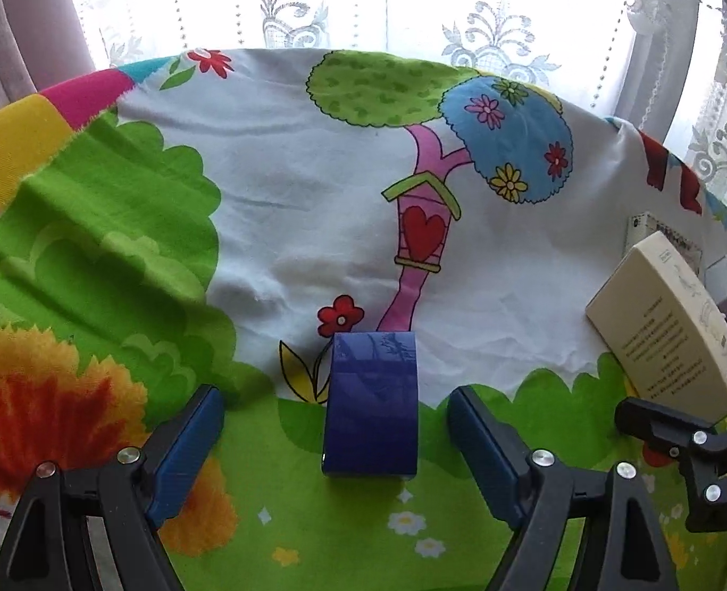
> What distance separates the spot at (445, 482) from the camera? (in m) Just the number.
0.102
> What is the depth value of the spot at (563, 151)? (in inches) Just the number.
6.4
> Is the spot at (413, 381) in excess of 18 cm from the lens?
no
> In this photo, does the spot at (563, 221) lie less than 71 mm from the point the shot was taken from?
no
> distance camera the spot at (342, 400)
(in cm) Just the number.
9.6
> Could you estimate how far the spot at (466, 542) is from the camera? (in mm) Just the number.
88
